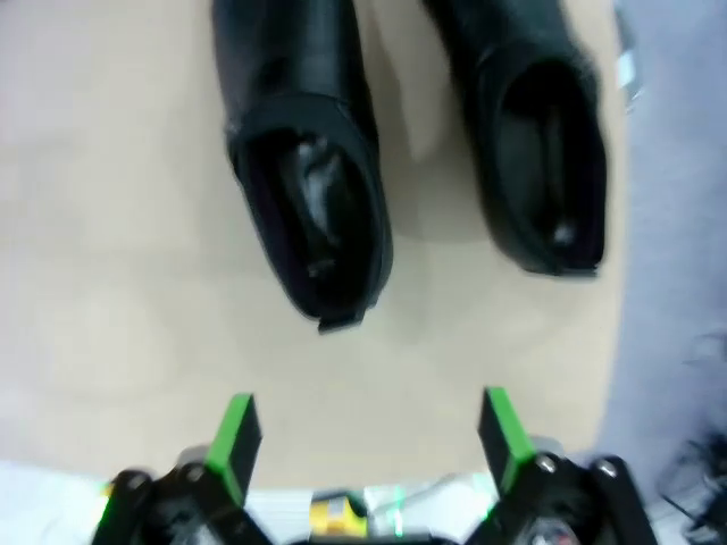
depth reading for pixel (x=406, y=57): 23.4 cm
lens-to-pixel (x=272, y=72) distance: 17.2 cm
depth reading for pixel (x=549, y=35): 15.0 cm
depth reading for pixel (x=266, y=118): 16.4 cm
camera proximity pixel (x=269, y=525) vs pixel (x=525, y=256): pixel (x=525, y=256)
viewer distance to pixel (x=649, y=285): 123.2 cm
pixel (x=525, y=256) / pixel (x=266, y=118) distance: 14.4 cm
pixel (x=649, y=285) to pixel (x=406, y=57) straight line: 141.9 cm
